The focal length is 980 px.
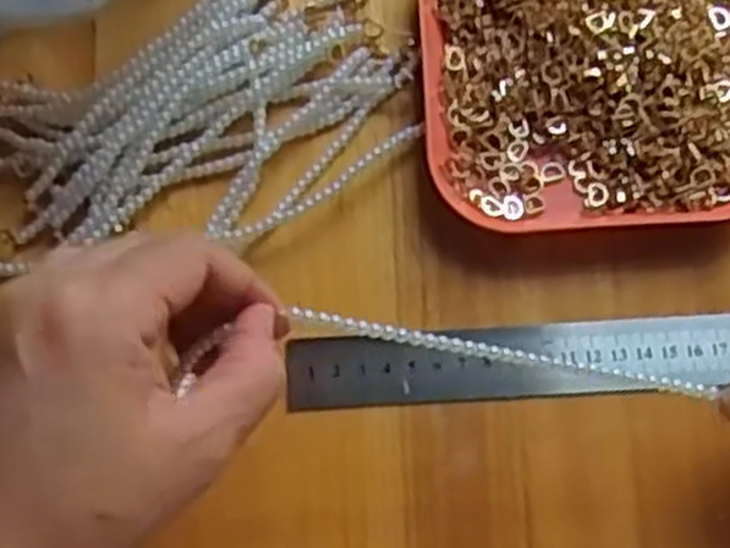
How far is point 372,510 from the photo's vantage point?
36.8 cm

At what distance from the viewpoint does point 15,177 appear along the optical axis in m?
0.41

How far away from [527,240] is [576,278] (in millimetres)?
25

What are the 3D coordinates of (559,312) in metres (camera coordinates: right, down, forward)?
(0.078, 0.015, 0.388)

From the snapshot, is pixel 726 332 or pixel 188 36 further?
pixel 188 36

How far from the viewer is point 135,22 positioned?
44.1 centimetres

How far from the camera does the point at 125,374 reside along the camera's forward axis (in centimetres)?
26.2

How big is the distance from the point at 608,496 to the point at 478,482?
50 millimetres

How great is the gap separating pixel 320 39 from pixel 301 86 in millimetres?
22

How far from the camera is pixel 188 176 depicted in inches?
16.32

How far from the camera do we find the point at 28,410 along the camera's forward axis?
254 millimetres

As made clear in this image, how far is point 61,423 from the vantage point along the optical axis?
25.4cm

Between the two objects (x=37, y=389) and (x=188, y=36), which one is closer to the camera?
(x=37, y=389)

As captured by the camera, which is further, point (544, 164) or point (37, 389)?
point (544, 164)

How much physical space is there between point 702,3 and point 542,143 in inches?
3.56

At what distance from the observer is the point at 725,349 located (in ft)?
1.22

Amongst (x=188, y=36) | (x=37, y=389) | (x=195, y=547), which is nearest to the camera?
(x=37, y=389)

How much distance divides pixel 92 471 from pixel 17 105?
21.9 cm

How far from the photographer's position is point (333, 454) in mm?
378

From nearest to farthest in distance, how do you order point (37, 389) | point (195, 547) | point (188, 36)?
point (37, 389)
point (195, 547)
point (188, 36)

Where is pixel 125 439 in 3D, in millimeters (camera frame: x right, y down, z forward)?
(-62, 43, 259)

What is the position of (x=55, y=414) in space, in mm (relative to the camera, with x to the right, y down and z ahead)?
(-77, 36, 254)

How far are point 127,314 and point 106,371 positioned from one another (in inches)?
0.63
